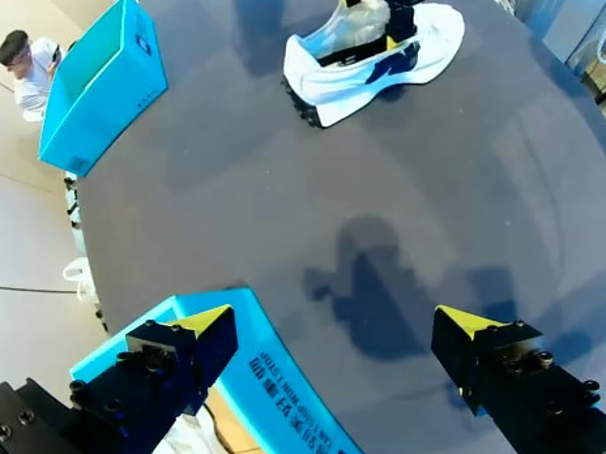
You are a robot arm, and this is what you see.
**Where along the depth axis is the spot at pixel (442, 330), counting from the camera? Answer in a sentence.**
The depth of the spot at pixel (442, 330) is 99 mm.

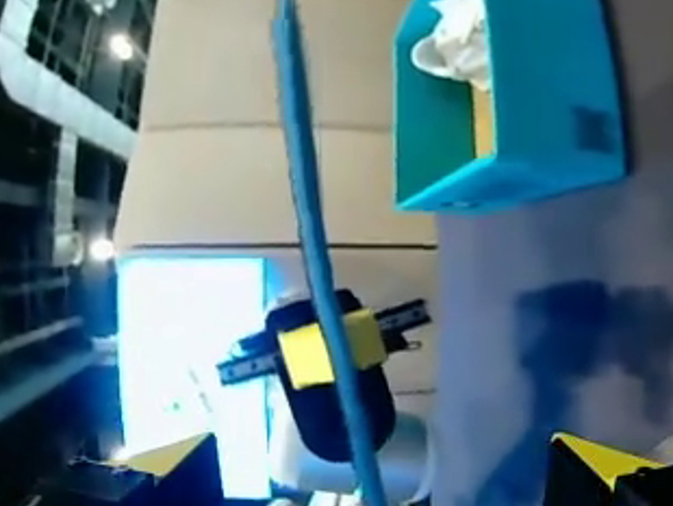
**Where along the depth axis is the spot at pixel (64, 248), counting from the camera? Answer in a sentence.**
The depth of the spot at pixel (64, 248) is 4883 mm.

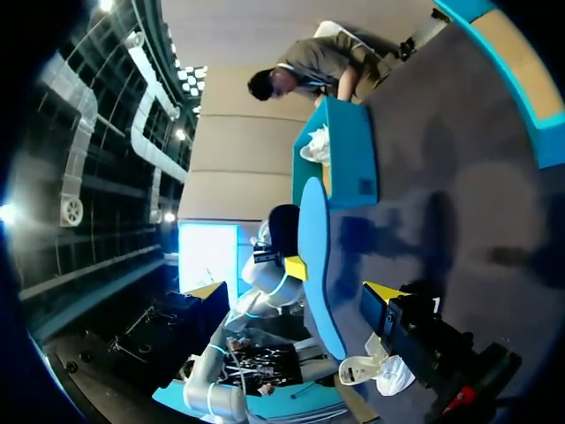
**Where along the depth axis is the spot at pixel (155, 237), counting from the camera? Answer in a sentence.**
The depth of the spot at pixel (155, 237) is 4386 mm.

